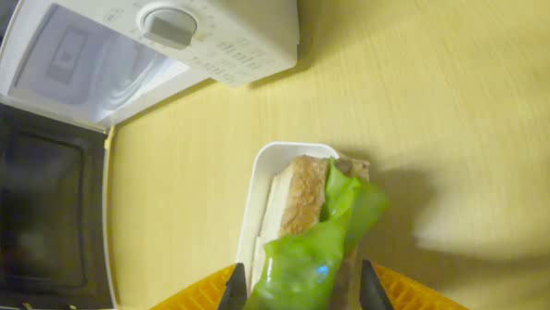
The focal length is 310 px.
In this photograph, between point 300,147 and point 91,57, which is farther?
point 91,57

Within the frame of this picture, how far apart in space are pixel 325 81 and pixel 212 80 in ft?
0.526

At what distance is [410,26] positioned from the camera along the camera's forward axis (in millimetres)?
223

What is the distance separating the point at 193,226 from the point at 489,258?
295mm

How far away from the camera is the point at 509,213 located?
0.153m

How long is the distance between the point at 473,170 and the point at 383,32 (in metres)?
0.160

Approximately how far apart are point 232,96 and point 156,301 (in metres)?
0.326

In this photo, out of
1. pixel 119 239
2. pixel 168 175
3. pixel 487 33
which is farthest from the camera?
pixel 119 239

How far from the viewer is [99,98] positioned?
46.3 cm

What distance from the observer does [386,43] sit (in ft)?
0.770

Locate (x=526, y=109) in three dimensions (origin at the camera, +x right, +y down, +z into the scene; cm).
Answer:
(18.3, -3.8, 15.6)

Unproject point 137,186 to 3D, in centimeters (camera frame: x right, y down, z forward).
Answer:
(-20.8, 5.3, 41.0)

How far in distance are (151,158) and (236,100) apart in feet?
0.561

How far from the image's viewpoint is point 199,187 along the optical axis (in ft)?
1.082

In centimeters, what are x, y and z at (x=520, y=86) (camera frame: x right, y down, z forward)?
(18.4, -5.8, 16.0)

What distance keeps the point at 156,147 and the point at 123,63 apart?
18.8cm

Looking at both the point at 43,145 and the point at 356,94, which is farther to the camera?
the point at 43,145

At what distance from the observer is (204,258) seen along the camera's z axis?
302 millimetres

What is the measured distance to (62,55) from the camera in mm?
407

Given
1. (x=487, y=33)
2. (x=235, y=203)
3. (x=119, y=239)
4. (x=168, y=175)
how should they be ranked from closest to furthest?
(x=487, y=33) → (x=235, y=203) → (x=168, y=175) → (x=119, y=239)

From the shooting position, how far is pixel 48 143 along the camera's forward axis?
0.381 metres

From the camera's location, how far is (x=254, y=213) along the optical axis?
0.775 ft
